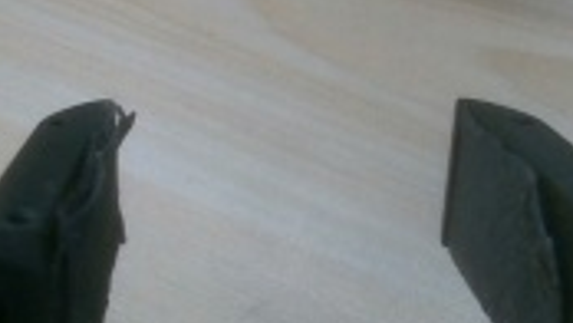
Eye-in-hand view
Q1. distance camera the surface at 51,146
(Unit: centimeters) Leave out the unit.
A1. 8.3

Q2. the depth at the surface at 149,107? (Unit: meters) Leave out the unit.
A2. 0.185

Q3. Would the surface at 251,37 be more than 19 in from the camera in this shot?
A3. No

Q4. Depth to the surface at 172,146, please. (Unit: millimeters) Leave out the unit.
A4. 178

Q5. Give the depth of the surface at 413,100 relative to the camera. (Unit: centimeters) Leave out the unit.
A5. 17.7

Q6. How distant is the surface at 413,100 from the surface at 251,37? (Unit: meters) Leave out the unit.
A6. 0.046

